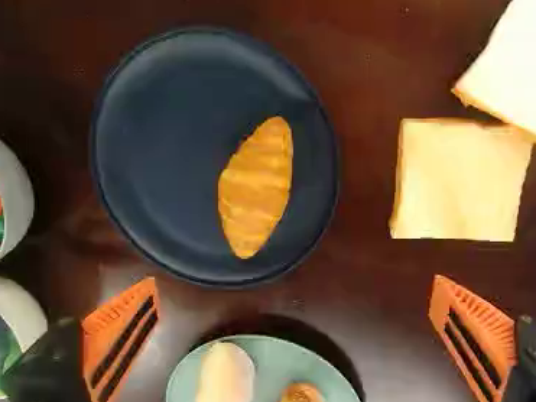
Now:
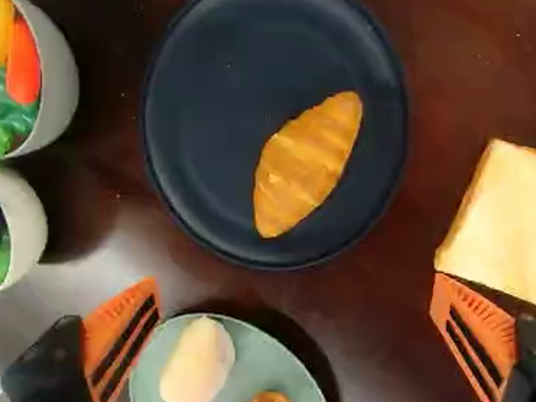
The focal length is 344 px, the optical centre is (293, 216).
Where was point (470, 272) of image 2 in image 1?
[419, 230]
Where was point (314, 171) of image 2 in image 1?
[267, 192]
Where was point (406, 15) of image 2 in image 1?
[298, 38]
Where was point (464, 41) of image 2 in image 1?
[353, 46]
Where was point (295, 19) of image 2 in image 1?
[206, 68]
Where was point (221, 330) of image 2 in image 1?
[236, 349]
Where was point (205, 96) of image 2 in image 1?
[150, 154]
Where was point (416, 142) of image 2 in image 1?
[343, 140]
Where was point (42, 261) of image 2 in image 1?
hidden
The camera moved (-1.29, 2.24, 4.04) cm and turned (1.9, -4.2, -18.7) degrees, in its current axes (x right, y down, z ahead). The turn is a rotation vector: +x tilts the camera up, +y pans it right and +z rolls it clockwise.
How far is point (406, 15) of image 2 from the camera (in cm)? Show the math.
In image 1: (298, 38)
Lens distortion: small
Corrected for the turn = (298, 38) rotated by (-1.9, 4.2, 18.7) degrees = (377, 65)
Disparity in y = 65 − 15 = 50 px
Pixels from centre = 65 − 216 = -151 px
Depth = (focal length × move down − pixels from centre × move ahead) / disparity = (344 × 2.24 − (-151) × 4.04) / 50 = (770.56 − (-610.04)) / 50 = 1380.6 / 50 = 27.6 cm
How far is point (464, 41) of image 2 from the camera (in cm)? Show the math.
In image 1: (353, 46)
Lens distortion: small
Corrected for the turn = (353, 46) rotated by (-1.9, 4.2, 18.7) degrees = (428, 89)
Disparity in y = 89 − 41 = 48 px
Pixels from centre = 89 − 216 = -127 px
Depth = (focal length × move down − pixels from centre × move ahead) / disparity = (344 × 2.24 − (-127) × 4.04) / 48 = (770.56 − (-513.08)) / 48 = 1283.64 / 48 = 26.7 cm
